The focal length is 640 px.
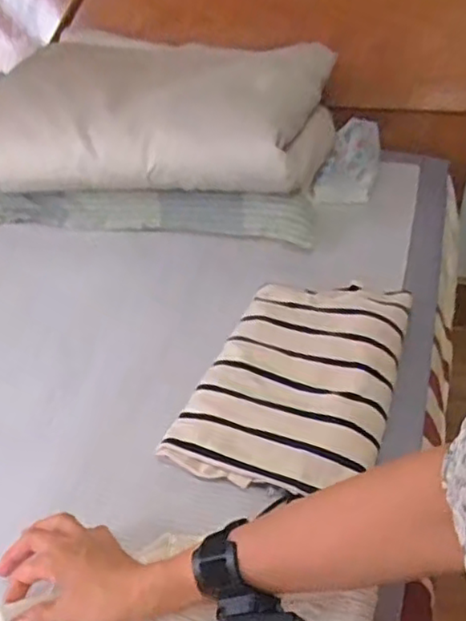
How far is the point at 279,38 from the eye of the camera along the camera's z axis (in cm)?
138.8

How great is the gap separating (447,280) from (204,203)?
14.52 inches

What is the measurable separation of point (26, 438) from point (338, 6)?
94.7 cm

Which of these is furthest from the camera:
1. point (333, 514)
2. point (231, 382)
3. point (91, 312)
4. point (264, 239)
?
point (264, 239)

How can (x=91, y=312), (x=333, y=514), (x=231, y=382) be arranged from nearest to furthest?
1. (x=333, y=514)
2. (x=231, y=382)
3. (x=91, y=312)

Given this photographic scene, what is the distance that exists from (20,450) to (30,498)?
0.077 meters

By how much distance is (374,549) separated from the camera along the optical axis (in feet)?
1.201

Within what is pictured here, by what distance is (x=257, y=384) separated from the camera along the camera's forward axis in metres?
0.695

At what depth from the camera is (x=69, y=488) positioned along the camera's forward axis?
2.204 ft

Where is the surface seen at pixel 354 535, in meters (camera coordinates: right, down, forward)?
(0.075, 0.138, 0.372)

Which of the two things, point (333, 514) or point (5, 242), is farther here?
point (5, 242)

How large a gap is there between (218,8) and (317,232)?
1.821 ft

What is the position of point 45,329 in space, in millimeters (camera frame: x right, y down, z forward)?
(-242, 33, 866)

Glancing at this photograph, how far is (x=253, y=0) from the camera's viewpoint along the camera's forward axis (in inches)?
49.97

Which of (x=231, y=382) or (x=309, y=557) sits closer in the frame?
(x=309, y=557)

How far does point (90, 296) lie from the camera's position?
914 millimetres

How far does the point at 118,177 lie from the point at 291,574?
2.379 ft

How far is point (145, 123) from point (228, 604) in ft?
2.360

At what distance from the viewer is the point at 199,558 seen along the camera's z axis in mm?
418

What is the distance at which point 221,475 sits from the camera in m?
0.623

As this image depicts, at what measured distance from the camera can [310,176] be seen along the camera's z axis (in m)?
1.005

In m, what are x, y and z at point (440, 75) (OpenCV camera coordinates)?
(0.444, -0.478, 1.470)

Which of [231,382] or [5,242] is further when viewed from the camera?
[5,242]
